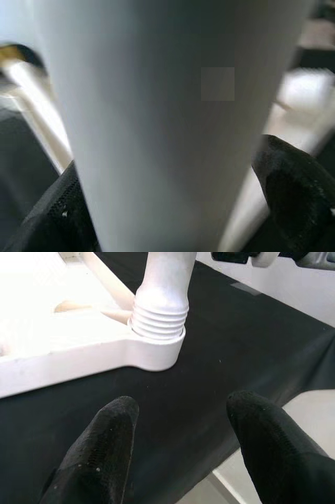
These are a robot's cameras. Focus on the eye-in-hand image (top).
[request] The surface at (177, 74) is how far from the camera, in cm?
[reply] 4.7 centimeters
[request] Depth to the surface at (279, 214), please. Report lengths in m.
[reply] 0.073 meters
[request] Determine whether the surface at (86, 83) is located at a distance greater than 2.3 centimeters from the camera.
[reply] yes
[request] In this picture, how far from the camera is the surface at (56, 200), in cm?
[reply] 6.0 centimeters
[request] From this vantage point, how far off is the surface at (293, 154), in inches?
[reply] 2.7 inches
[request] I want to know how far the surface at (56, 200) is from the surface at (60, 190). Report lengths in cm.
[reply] 0.3 centimeters
